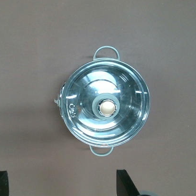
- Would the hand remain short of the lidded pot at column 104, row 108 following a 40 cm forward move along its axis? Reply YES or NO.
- NO
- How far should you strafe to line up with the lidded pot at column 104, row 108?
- 3.4 in to the right
